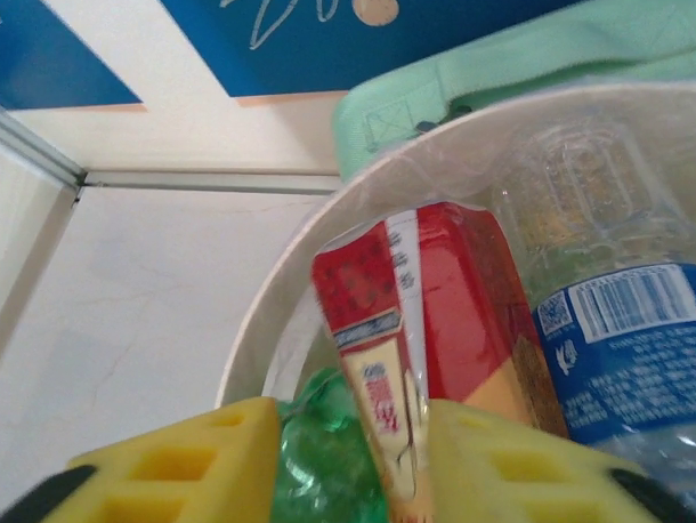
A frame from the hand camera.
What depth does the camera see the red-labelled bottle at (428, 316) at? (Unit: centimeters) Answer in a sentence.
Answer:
The camera is separated from the red-labelled bottle at (428, 316) by 12.0 cm.
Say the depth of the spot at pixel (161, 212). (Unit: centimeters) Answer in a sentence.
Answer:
Along the camera's viewing axis, the spot at pixel (161, 212) is 63.0 cm out.
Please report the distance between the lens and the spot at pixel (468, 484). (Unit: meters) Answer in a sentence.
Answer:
Along the camera's viewing axis, the spot at pixel (468, 484) is 0.064 m out.
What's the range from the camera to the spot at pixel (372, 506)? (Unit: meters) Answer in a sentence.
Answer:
Looking through the camera, the spot at pixel (372, 506) is about 0.146 m away.
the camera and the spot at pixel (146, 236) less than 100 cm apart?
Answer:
Yes.
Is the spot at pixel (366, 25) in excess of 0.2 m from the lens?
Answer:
Yes.
